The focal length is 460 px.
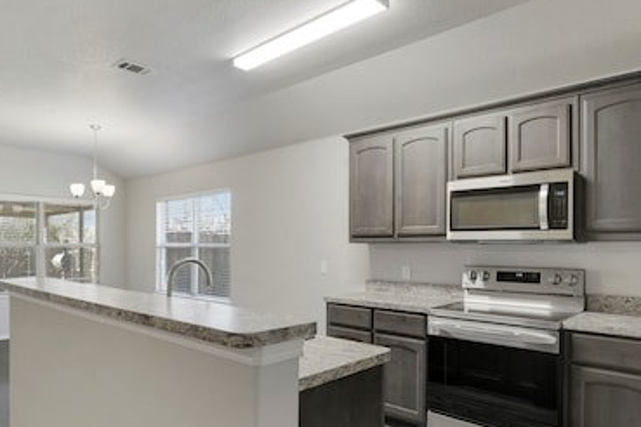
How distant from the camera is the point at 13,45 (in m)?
3.15

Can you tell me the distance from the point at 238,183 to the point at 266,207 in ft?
1.98

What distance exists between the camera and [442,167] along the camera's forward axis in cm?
365

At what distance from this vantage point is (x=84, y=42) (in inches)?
124

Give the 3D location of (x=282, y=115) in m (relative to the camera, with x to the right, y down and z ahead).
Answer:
(-0.41, -0.97, 4.65)

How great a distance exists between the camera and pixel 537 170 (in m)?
3.21

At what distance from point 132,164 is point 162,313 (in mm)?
6089

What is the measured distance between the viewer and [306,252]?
4.89 m

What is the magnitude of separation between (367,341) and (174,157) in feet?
13.1

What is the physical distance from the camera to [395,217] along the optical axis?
3901 mm

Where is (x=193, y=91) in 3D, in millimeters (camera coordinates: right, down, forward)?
(-1198, -1127, 4222)

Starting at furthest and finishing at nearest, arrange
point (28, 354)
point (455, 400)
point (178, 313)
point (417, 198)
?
point (417, 198) → point (455, 400) → point (28, 354) → point (178, 313)

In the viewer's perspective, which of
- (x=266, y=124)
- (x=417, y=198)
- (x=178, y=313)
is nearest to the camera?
(x=178, y=313)

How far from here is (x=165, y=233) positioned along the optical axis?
274 inches

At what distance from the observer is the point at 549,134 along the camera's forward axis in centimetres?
320

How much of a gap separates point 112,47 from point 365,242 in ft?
8.32

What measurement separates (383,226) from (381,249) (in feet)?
1.41

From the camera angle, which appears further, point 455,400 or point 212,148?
point 212,148

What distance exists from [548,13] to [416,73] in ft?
3.18

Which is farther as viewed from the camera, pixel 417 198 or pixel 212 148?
pixel 212 148

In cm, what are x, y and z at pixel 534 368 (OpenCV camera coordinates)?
(125, 94, 289)

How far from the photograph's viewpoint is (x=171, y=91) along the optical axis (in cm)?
421

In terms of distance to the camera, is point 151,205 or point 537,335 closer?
point 537,335
